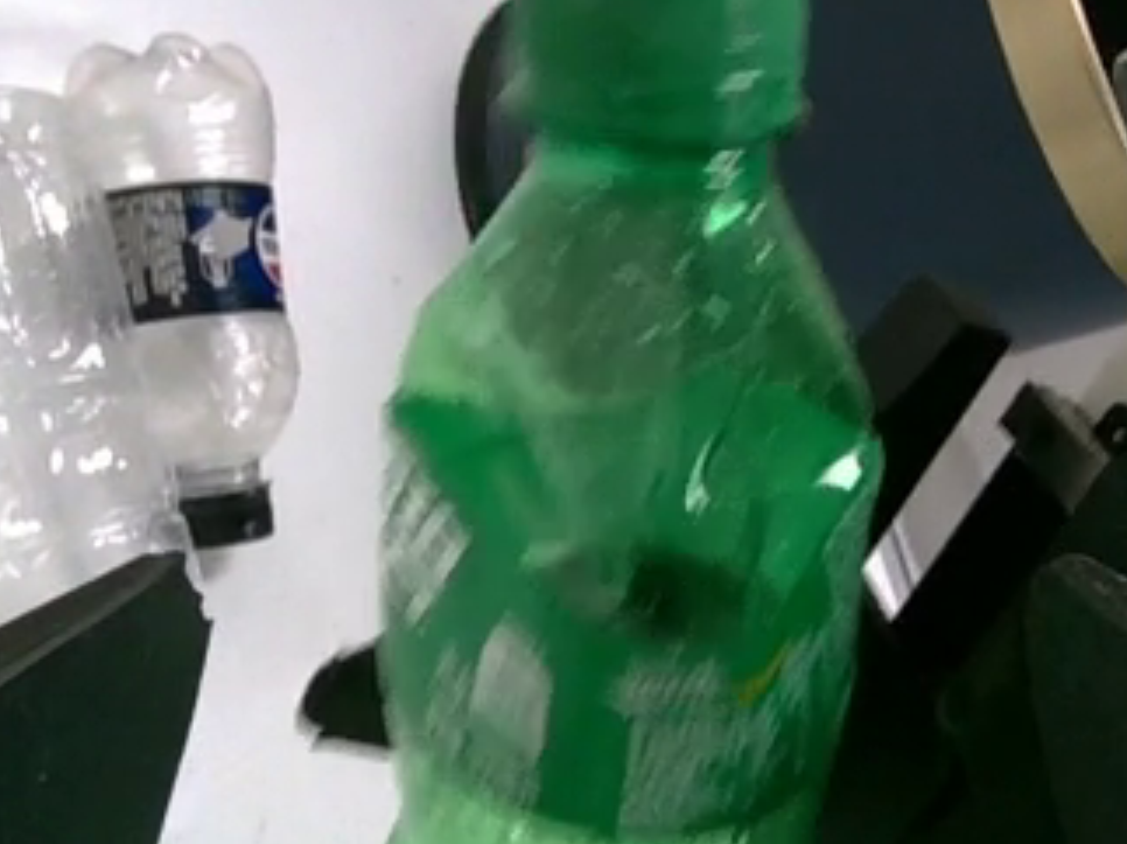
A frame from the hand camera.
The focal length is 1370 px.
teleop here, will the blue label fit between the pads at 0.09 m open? Yes
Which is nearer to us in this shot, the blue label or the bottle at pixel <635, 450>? The bottle
